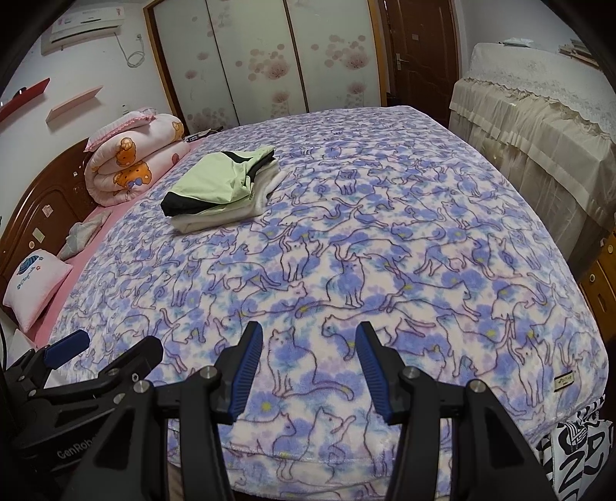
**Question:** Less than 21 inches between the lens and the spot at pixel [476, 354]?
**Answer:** yes

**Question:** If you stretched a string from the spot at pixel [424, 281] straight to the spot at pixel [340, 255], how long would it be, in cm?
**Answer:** 15.8 centimeters

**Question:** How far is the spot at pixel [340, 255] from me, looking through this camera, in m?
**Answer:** 0.429 meters

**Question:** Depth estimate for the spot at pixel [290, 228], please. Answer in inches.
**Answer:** 19.6 inches

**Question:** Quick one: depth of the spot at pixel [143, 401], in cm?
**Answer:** 6.1 centimeters

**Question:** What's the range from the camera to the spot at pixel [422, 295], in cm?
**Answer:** 34.1 centimeters

